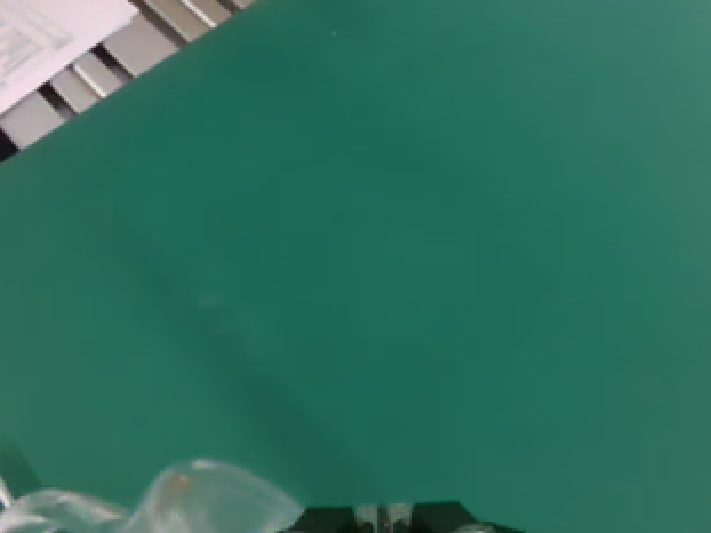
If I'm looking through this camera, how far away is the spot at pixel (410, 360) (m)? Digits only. 0.492
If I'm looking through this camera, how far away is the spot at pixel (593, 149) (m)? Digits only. 0.543
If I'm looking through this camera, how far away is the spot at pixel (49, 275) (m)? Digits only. 0.545
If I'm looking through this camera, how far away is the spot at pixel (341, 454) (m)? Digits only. 0.471
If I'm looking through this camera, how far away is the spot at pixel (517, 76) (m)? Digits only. 0.576
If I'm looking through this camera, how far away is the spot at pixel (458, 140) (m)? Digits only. 0.558
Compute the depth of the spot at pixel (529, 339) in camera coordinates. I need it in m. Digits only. 0.490
